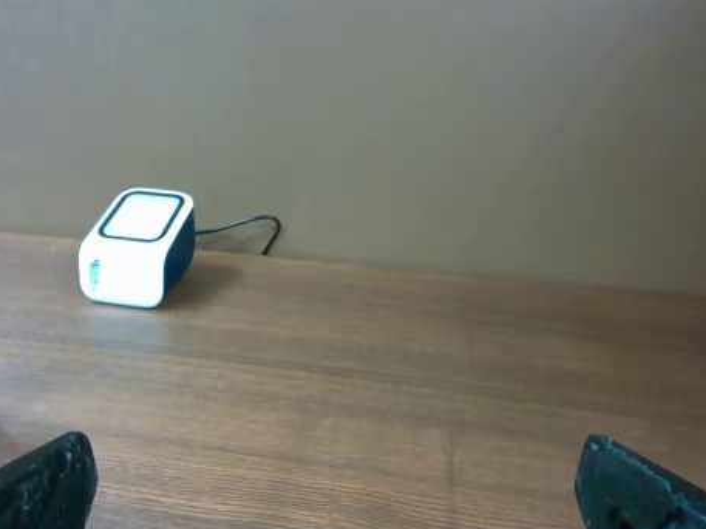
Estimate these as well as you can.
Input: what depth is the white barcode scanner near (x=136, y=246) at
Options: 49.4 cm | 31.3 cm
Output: 49.4 cm
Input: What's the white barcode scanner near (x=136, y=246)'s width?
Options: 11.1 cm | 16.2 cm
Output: 11.1 cm
